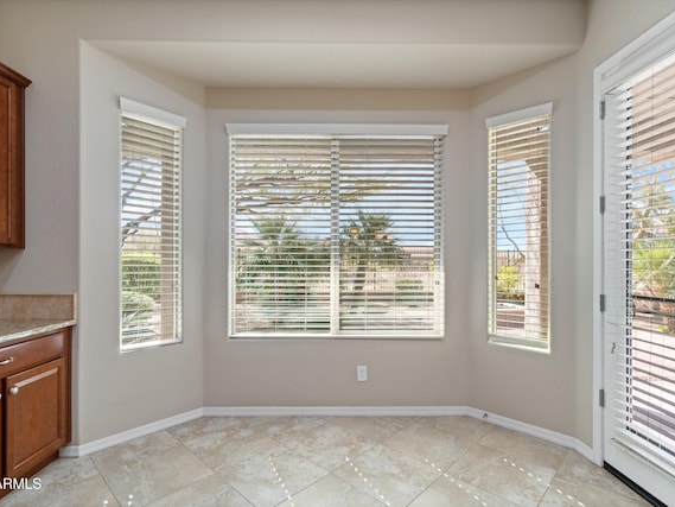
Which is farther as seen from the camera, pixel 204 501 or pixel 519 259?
pixel 519 259

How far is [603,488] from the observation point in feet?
6.42

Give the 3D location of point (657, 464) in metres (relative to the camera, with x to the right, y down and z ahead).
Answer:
(1.63, 1.07, 1.81)

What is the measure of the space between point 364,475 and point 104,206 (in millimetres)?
2376

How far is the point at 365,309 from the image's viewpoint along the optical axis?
2892 millimetres

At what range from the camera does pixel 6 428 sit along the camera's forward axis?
1.81m

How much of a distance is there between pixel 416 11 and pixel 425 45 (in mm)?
224

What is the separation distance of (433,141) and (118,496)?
122 inches

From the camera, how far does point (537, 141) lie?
254 cm

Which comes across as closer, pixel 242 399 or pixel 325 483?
pixel 325 483

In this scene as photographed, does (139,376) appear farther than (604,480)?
Yes

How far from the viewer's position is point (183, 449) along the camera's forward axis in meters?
2.33

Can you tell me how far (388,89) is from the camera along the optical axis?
9.30ft

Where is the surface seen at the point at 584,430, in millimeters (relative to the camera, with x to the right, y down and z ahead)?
(1598, 1144, 2298)

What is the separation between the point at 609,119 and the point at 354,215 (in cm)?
175

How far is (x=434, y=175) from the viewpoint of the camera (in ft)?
9.47

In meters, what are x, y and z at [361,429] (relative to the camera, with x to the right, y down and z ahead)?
(0.18, 1.30, 2.61)

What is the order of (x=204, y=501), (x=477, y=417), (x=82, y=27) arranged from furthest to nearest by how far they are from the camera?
1. (x=477, y=417)
2. (x=82, y=27)
3. (x=204, y=501)

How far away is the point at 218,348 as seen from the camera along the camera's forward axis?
2.85m

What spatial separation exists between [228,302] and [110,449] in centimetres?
121

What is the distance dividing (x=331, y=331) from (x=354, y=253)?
664 millimetres

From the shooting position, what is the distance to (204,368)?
9.35ft

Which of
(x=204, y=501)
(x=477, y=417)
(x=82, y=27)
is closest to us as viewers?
(x=204, y=501)
